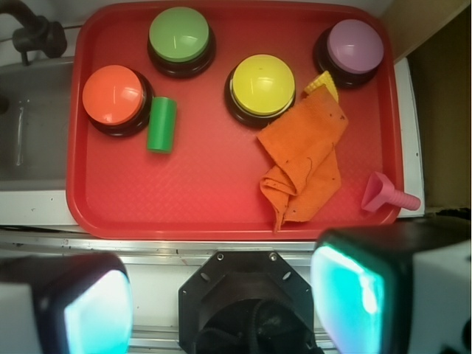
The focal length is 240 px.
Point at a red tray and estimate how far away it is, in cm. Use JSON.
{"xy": [221, 209], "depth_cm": 29.1}
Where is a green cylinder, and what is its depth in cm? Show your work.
Position in the image: (161, 125)
Endpoints: (159, 152), (164, 96)
Size in pixels = √((164 - 159)² + (152 - 96)²) = 56 px
Physical size ≈ 6.3 cm
Depth = focal length × physical size / size in pixels = 240 × 6.3 / 56 = 27.0 cm
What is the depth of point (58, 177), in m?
0.29
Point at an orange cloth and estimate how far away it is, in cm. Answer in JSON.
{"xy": [305, 158], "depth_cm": 26.9}
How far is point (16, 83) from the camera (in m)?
0.30
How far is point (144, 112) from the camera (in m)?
0.28
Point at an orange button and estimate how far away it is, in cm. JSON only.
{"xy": [113, 96], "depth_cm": 26.7}
